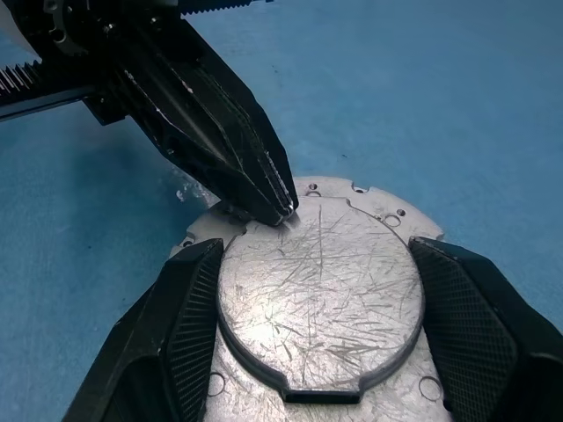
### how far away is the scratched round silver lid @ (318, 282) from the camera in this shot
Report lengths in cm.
9.1 centimeters

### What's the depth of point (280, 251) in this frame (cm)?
9.8 centimeters

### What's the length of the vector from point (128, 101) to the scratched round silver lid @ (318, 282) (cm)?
8.0 centimeters

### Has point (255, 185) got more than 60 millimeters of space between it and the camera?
Yes

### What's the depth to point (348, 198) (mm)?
116 millimeters

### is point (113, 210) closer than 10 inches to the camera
Yes

